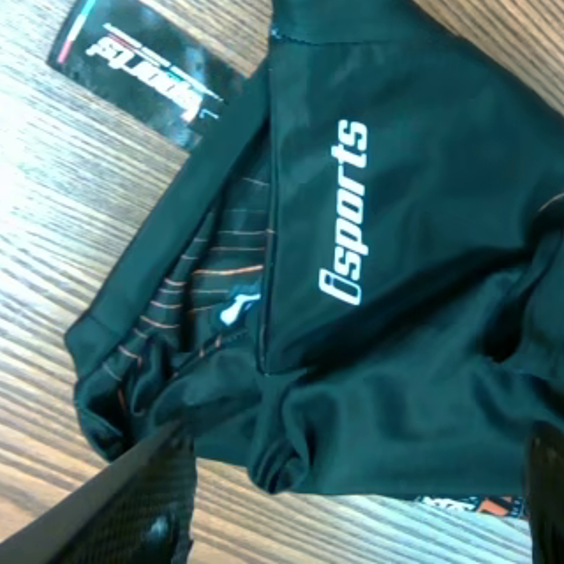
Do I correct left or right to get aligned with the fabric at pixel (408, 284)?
Right
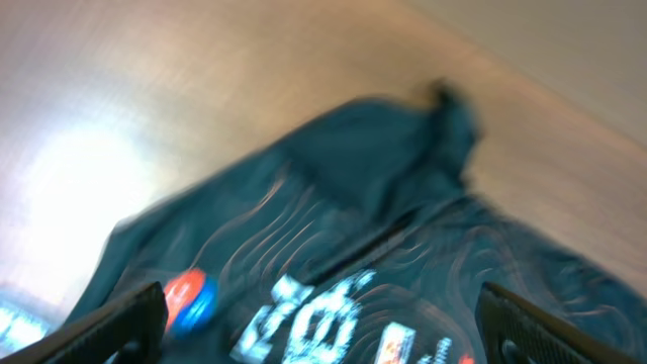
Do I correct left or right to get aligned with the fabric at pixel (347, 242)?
Right
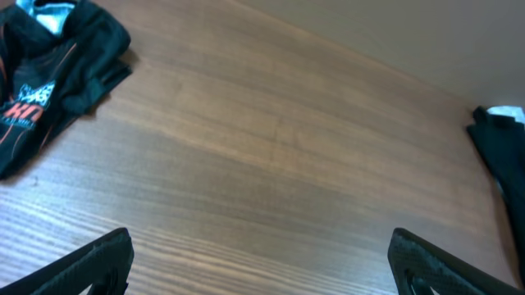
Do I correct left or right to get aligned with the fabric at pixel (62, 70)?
Left
